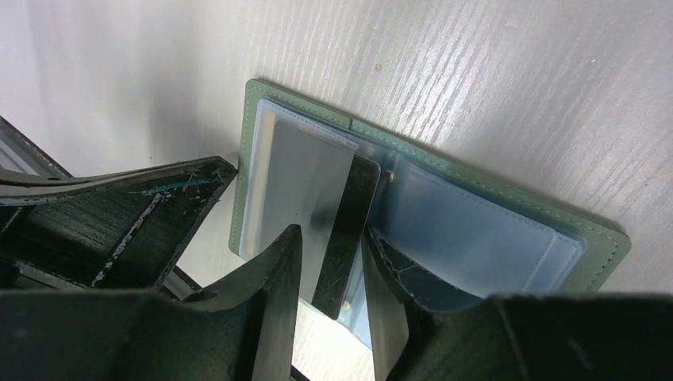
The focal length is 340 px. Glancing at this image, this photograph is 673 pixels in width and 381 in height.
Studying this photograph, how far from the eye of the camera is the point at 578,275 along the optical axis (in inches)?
4.40

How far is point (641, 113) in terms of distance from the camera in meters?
0.10

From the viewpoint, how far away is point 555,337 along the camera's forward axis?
0.101 ft

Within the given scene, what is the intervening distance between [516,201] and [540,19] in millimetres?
56

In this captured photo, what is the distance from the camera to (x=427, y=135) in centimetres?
13.0

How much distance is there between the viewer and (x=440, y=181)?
0.13 meters

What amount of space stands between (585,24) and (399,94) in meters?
0.06

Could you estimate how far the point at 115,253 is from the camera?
6.04 inches

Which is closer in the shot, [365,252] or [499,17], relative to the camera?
[499,17]

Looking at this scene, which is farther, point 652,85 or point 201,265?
point 201,265

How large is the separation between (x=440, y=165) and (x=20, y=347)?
0.396ft

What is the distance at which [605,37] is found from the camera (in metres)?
0.10

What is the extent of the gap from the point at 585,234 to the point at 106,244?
186 millimetres

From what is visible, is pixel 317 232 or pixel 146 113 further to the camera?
pixel 146 113

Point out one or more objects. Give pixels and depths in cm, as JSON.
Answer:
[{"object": "grey card", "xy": [298, 178], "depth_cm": 15.9}, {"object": "dark card", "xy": [347, 226], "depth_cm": 15.0}, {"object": "sage-green card holder", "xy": [611, 242], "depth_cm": 10.6}]

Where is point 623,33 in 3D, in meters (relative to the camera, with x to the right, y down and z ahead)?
(0.079, -0.043, 0.093)

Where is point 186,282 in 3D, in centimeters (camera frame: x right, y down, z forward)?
(-11.1, 6.8, 25.6)

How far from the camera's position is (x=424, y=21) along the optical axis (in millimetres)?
119
